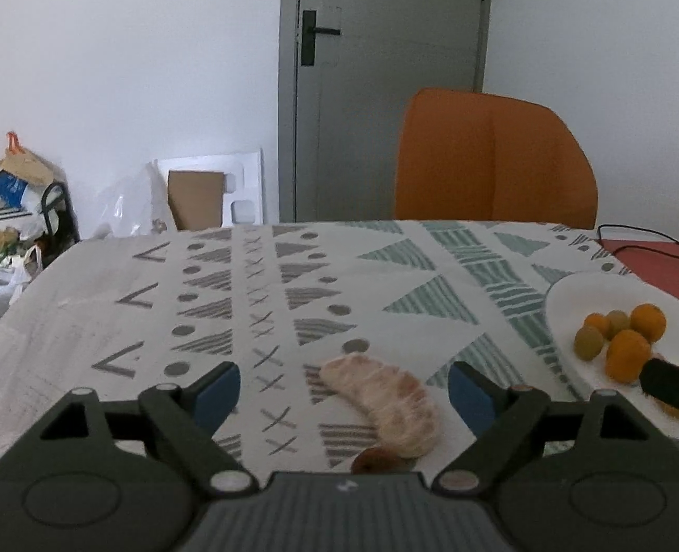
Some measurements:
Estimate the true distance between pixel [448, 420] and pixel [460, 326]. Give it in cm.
That's roughly 9.7 centimeters.
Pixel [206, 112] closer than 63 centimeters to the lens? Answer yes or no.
No.
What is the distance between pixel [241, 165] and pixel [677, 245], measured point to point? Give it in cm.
Straight line: 152.3 centimeters.
